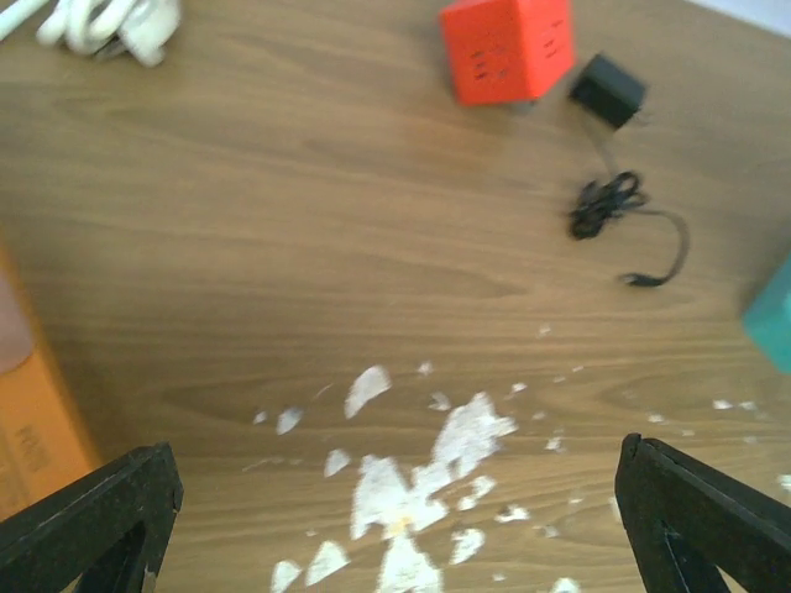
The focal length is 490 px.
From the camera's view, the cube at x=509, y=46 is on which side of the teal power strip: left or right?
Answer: left
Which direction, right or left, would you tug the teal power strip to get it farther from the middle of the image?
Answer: right
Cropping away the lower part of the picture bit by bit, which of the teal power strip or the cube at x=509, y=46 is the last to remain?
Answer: the cube
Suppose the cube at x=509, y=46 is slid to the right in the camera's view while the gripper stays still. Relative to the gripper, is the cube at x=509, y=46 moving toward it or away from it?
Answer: away from it
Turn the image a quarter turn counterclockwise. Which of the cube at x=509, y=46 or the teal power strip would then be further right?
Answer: the teal power strip
